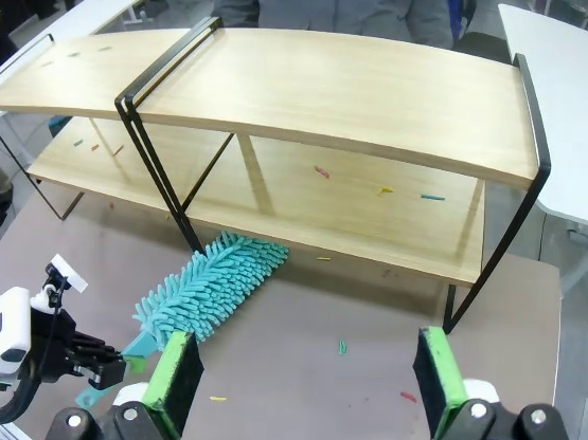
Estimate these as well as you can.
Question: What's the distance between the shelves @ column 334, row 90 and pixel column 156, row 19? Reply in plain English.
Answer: Just about 3.432 m.

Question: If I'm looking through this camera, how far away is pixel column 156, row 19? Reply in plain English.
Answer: Depth: 3.027 m.

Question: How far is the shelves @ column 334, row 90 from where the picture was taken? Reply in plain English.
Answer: Approximately 0.359 m.

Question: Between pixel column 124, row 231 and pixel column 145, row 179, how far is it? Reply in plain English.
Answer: Close to 0.203 m.

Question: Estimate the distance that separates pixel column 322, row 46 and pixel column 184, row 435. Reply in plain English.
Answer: Close to 0.557 m.

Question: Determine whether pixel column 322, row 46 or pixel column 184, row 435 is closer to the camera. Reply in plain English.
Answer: pixel column 322, row 46

